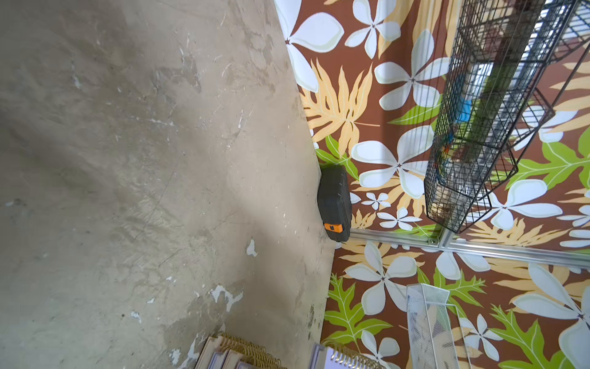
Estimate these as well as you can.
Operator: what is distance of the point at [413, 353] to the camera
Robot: ~0.586 meters
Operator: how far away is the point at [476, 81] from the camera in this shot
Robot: ~0.286 meters
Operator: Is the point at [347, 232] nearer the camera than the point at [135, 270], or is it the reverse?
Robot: the point at [135, 270]
